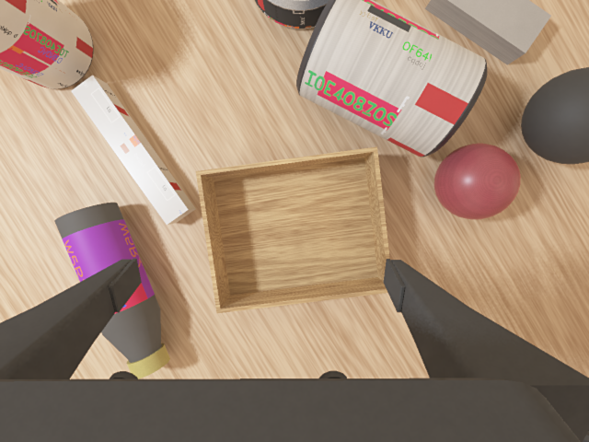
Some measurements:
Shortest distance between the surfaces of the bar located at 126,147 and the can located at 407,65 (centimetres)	12.2
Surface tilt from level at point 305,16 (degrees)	90
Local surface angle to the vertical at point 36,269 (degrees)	90
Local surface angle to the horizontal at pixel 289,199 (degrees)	0
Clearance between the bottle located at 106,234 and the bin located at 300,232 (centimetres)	5.2
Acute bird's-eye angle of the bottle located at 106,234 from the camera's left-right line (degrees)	69
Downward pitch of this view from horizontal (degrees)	86
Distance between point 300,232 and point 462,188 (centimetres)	12.7
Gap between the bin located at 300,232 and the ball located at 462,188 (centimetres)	4.4
